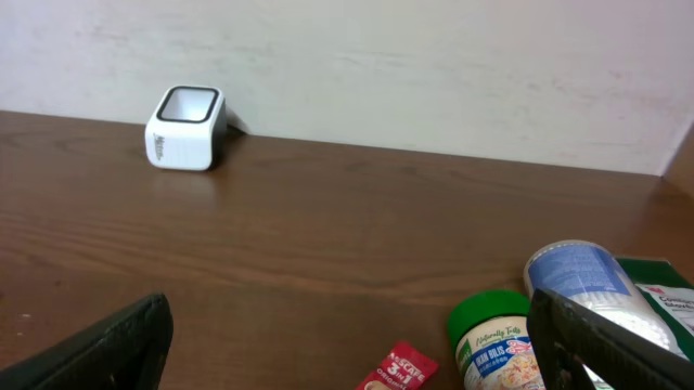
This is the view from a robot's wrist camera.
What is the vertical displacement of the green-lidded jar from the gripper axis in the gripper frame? Shift 10.4cm down to line up.
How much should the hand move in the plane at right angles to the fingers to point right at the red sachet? 4.5cm to the right and 15.2cm down, roughly.
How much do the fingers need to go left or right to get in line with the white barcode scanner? 20.9cm to the left or so.
